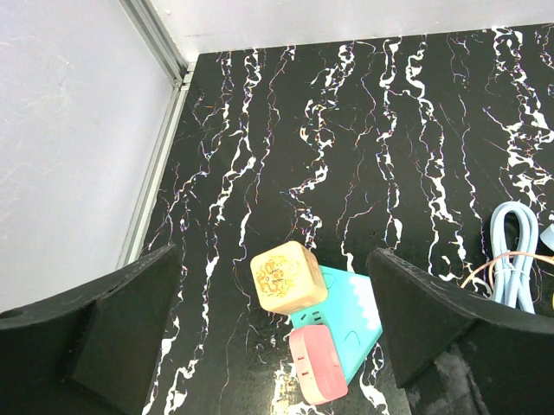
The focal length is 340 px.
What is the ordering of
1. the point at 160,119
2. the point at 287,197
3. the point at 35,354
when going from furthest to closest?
1. the point at 160,119
2. the point at 287,197
3. the point at 35,354

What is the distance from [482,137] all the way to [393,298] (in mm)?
416

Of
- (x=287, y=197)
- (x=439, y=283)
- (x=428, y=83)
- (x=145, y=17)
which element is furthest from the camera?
(x=145, y=17)

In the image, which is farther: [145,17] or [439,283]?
[145,17]

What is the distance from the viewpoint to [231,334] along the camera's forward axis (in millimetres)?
400

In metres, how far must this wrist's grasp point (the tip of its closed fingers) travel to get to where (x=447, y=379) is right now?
0.083

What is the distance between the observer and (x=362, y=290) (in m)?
0.346

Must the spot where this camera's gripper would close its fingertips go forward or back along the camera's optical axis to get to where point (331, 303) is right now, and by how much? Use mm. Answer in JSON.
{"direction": "forward", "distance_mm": 204}

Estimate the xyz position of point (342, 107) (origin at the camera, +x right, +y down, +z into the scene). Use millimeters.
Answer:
(97, -156, 509)

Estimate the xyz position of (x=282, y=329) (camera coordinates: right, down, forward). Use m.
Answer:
(0.005, 0.138, 0.390)

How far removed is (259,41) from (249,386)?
54.1 cm

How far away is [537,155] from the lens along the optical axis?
0.416 m

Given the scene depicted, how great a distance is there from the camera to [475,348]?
7.2 cm

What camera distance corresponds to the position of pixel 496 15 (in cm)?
50.0

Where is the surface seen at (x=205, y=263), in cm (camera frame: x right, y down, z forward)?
(-9.6, 7.0, 44.6)

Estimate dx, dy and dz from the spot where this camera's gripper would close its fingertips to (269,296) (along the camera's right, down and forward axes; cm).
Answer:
(-0.6, 6.2, 17.3)

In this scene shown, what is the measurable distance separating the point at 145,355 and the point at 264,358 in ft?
0.973

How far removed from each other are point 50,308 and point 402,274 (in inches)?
3.91

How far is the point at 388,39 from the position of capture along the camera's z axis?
1.804 ft

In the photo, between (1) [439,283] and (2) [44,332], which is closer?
(2) [44,332]

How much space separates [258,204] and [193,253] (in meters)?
0.110

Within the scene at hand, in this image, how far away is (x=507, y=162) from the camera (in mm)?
420

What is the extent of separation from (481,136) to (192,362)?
465 millimetres

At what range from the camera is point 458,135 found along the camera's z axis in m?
0.450

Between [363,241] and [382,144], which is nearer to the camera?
[363,241]

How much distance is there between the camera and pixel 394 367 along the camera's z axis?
11.8 cm

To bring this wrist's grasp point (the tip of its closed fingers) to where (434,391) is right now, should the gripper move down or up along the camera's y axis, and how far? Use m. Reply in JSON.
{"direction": "down", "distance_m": 0.029}
